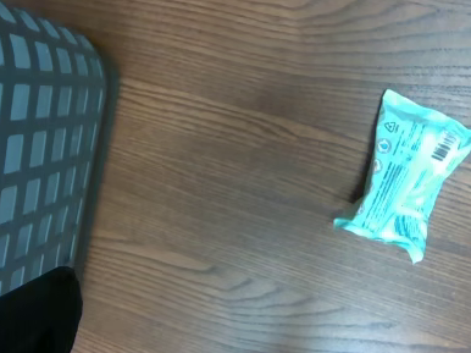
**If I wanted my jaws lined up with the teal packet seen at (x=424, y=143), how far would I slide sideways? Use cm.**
11.8 cm right

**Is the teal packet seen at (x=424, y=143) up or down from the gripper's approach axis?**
down

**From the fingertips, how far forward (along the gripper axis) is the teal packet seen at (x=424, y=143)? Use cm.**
22.5 cm

